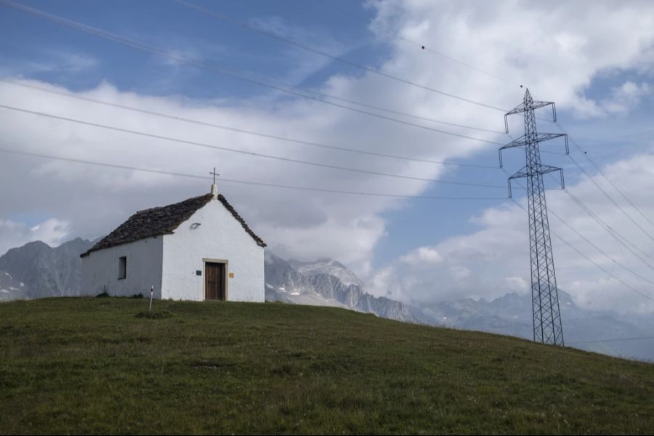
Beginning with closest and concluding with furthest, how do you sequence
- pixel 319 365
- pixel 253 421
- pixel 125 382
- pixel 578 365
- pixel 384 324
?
pixel 253 421 < pixel 125 382 < pixel 319 365 < pixel 578 365 < pixel 384 324

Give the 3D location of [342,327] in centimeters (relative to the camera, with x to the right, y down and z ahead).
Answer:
(79, 554, 2995)

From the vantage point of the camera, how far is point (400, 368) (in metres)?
18.8

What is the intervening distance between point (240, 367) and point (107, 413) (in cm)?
522

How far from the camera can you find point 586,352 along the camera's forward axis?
31719 millimetres

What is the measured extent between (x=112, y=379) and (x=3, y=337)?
32.9 feet

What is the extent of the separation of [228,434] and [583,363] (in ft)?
55.7

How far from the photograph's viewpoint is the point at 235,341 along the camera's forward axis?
905 inches

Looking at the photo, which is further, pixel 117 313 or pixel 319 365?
pixel 117 313

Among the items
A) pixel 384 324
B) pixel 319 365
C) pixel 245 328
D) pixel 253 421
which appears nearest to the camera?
pixel 253 421

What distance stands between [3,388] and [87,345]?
577 centimetres

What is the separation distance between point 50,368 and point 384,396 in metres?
9.82

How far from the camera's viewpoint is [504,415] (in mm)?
12883

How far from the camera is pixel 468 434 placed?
38.5 feet

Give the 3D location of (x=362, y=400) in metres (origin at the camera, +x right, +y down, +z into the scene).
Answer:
(0.86, 4.36, 14.09)

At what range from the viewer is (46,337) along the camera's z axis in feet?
75.0

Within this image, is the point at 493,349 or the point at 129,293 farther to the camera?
the point at 129,293

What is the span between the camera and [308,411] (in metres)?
13.3

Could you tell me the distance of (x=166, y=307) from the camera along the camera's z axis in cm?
3359

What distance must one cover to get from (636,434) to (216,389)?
32.1ft

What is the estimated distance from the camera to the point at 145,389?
49.8 ft

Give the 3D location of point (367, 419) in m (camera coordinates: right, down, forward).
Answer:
(0.86, 4.30, 12.61)
